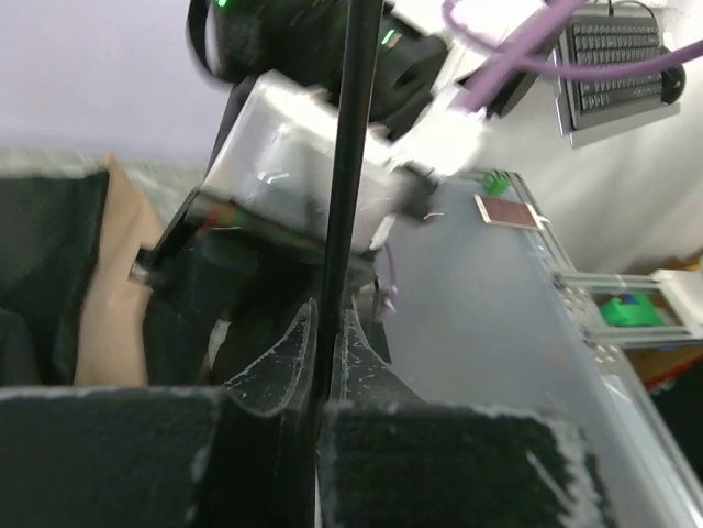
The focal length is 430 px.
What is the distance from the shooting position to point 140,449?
0.032 m

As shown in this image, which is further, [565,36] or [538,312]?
[538,312]

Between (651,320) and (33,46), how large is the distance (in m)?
1.105

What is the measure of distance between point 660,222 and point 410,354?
4.243 feet

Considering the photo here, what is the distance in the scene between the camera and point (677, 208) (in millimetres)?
1378

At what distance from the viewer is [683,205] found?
4.511 ft

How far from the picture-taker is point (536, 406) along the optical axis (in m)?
0.629

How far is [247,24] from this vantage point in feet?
0.539

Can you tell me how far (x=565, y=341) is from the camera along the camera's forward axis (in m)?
0.730

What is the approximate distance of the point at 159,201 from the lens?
63.4 centimetres

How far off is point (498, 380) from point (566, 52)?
459 millimetres

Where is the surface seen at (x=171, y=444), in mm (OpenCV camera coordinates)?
(-13, 13, 32)

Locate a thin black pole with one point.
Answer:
[355,164]

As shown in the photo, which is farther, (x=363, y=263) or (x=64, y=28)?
(x=64, y=28)

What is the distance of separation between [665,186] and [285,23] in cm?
147.5

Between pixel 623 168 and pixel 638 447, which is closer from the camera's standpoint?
pixel 638 447

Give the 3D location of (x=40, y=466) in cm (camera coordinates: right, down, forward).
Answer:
(-2.2, 1.4, 3.1)

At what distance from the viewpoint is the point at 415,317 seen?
65.6 centimetres
